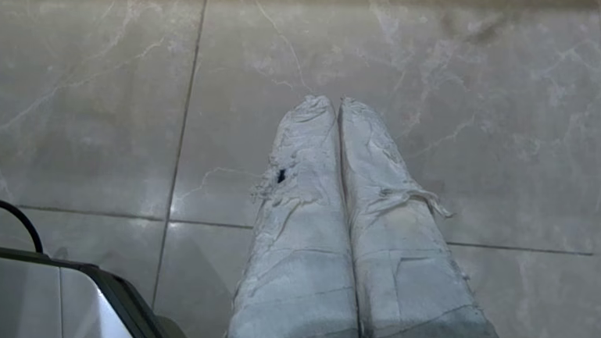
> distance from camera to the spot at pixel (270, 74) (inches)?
Roughly 27 inches.
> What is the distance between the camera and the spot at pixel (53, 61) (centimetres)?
It's roughly 73 centimetres from the lens.
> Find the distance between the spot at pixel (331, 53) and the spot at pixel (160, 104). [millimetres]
Approximately 248 millimetres.
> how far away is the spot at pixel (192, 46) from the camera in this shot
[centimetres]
72 centimetres or so.
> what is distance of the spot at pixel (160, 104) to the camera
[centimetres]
Its depth is about 70 centimetres.
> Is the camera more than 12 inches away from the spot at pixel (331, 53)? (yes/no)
Yes
